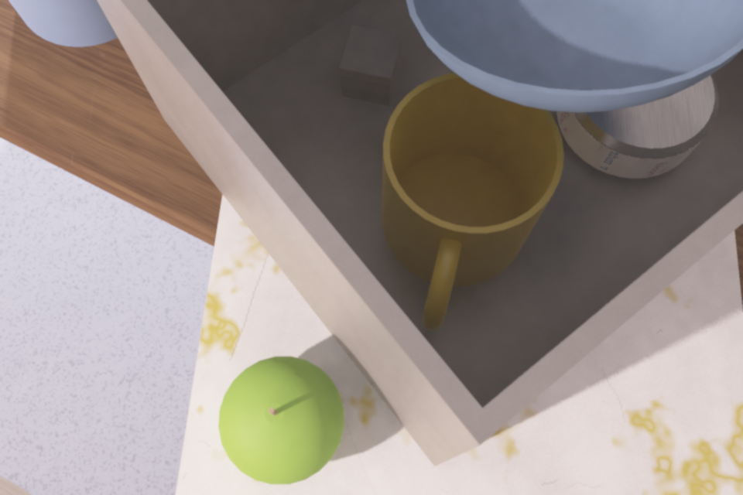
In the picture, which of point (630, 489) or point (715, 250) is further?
point (715, 250)

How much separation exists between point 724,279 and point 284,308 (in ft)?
0.817

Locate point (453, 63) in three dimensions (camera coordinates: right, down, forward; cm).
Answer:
(3.5, -7.8, 29.9)

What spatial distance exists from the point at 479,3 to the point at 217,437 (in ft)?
0.873

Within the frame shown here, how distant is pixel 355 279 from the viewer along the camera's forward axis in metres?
0.224

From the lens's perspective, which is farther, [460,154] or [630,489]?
[460,154]

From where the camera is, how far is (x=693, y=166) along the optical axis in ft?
1.377

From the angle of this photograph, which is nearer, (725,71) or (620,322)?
(620,322)

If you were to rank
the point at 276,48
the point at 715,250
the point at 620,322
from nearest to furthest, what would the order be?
the point at 620,322 → the point at 715,250 → the point at 276,48

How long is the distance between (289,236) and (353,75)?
16.9cm

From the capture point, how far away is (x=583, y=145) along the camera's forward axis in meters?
0.406

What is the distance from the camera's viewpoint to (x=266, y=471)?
1.061 ft

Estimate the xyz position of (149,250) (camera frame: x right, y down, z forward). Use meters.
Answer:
(-0.430, 0.007, 1.369)

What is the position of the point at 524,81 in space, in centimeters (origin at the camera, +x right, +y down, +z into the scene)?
(7.3, -7.9, 33.6)

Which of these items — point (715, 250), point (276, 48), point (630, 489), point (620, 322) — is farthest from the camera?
point (276, 48)

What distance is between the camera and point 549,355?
21.6cm

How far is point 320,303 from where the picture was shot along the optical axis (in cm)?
33.9

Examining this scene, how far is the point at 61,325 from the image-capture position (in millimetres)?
1322

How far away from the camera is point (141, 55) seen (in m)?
0.318

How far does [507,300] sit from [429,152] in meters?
0.096

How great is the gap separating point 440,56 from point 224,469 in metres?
0.234

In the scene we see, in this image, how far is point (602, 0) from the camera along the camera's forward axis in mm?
365

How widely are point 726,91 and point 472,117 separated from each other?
17.8 centimetres
